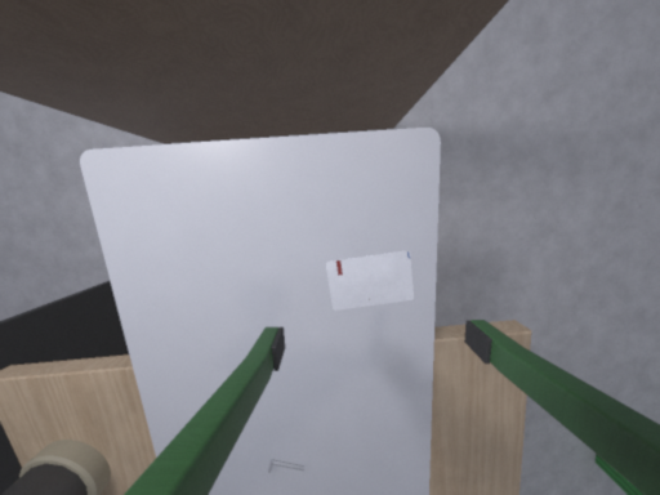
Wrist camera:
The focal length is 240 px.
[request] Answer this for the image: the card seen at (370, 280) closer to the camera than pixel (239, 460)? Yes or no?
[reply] yes
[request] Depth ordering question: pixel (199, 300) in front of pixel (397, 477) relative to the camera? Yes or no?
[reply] yes
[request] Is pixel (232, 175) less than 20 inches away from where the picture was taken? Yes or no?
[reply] yes
